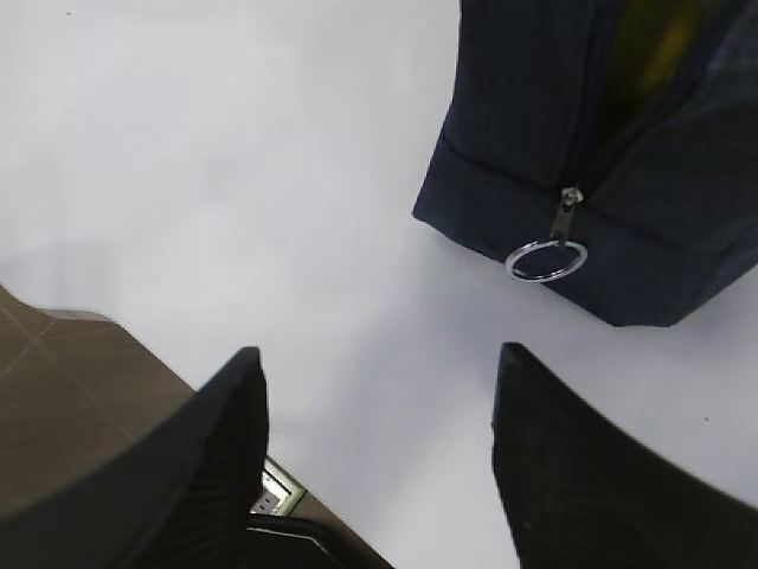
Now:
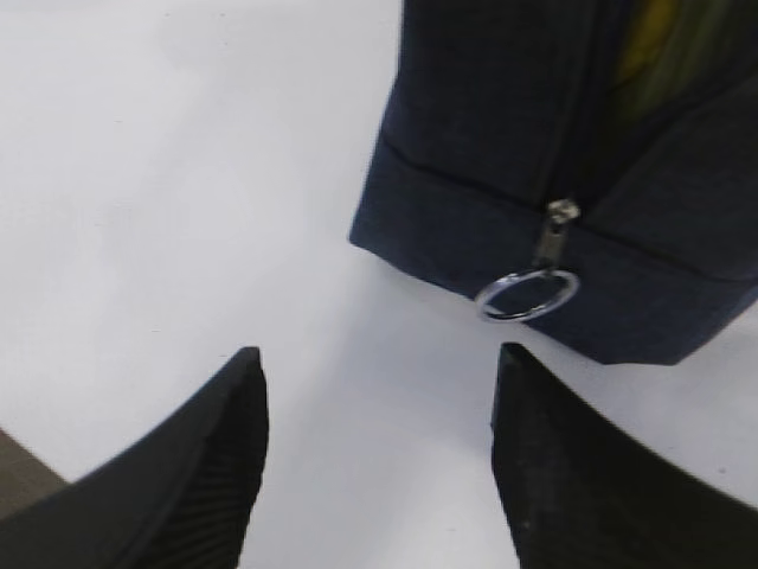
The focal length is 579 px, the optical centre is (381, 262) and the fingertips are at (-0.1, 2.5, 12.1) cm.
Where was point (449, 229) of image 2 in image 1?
[488, 206]
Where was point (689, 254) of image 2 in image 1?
[664, 232]
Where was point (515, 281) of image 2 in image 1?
[536, 247]
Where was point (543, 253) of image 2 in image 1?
[557, 227]
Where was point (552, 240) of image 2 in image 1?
[563, 217]
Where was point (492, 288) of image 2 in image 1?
[518, 252]
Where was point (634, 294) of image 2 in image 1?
[627, 263]
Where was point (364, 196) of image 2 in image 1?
[426, 179]
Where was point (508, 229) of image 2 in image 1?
[532, 208]
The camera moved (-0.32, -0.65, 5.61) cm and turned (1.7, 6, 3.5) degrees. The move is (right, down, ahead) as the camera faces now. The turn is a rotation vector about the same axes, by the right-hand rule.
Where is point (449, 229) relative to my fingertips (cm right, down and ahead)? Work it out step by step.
Match in image 1: (488, 206)
Lens distortion: small
With the camera's turn undone = (488, 206) rotated by (-1.7, -6, -3.5) degrees = (423, 219)
Disparity in x = 423 - 449 = -26 px
Pixels from centre = 423 - 381 = 42 px
Depth = (focal length * move right - pixels from centre * move ahead) / disparity = (579 * (-0.32) - 42 * 5.61) / (-26) = (-185.28 - 235.62) / (-26) = -420.9 / (-26) = 16.2 cm
Right of the camera = (x - centre x) * depth / focal length = (449 - 381) * 16.2 / 579 = 1.9 cm
Down from the camera = (y - centre y) * depth / focal length = (229 - 262) * 16.2 / 579 = -0.9 cm
From the fingertips = (right, down, depth) - fingertips = (1.9, -0.9, 16.2) - (-0.1, 2.5, 12.1) = (2.0, -3.4, 4.1) cm
Would closing now pinch that exact spot? no
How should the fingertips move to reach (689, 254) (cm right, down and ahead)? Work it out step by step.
Match in image 1: (664, 232)
Lens distortion: small
With the camera's turn undone = (664, 232) rotated by (-1.7, -6, -3.5) degrees = (590, 235)
Disparity in x = 590 - 689 = -99 px
Pixels from centre = 590 - 381 = 209 px
Depth = (focal length * move right - pixels from centre * move ahead) / disparity = (579 * (-0.32) - 209 * 5.61) / (-99) = (-185.28 - 1172.49) / (-99) = -1357.77 / (-99) = 13.7 cm
Right of the camera = (x - centre x) * depth / focal length = (689 - 381) * 13.7 / 579 = 7.3 cm
Down from the camera = (y - centre y) * depth / focal length = (254 - 262) * 13.7 / 579 = -0.2 cm
From the fingertips = (right, down, depth) - fingertips = (7.3, -0.2, 13.7) - (-0.1, 2.5, 12.1) = (7.4, -2.7, 1.6) cm
Would closing now pinch that exact spot? no
